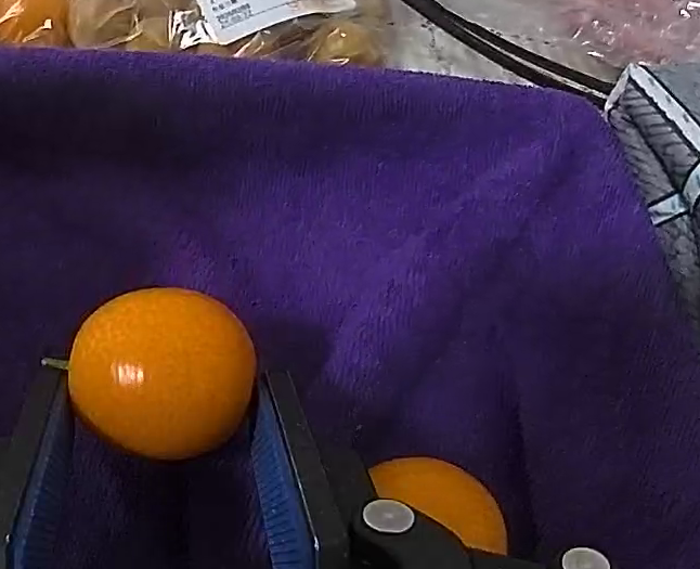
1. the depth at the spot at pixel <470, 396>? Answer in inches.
5.7 in.
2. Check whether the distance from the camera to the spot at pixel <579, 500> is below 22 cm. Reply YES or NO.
YES.
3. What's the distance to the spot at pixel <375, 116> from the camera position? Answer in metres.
0.165 m.
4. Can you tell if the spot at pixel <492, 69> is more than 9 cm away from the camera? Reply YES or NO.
YES.
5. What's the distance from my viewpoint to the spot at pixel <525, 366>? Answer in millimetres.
149 mm.
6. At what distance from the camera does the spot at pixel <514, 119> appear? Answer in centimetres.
16.5 cm.
